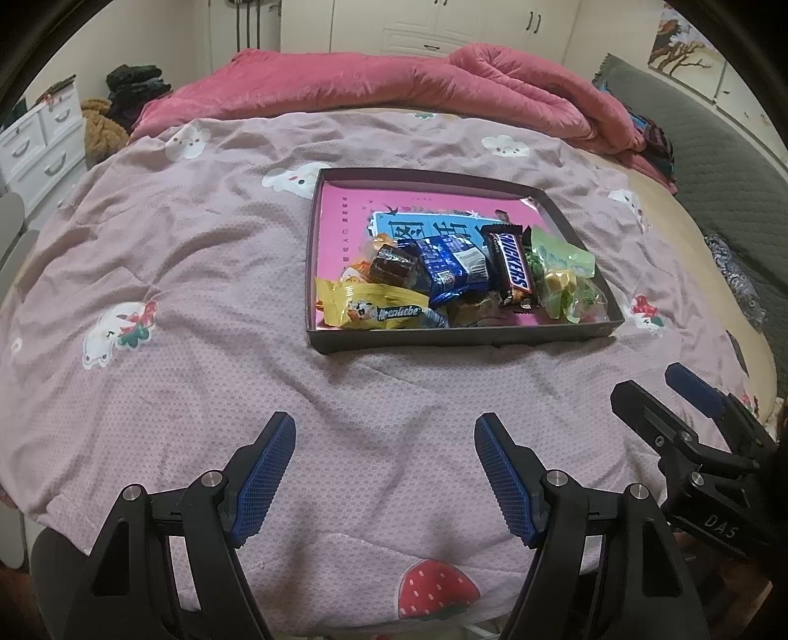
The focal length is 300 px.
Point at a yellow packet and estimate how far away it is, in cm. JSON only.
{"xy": [351, 305], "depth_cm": 18.4}
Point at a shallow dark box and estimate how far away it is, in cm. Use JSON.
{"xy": [326, 340], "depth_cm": 20.3}
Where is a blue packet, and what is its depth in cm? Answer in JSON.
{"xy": [452, 263], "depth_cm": 22.1}
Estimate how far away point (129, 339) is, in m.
0.187
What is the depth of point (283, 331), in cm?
22.2
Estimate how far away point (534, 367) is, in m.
0.233
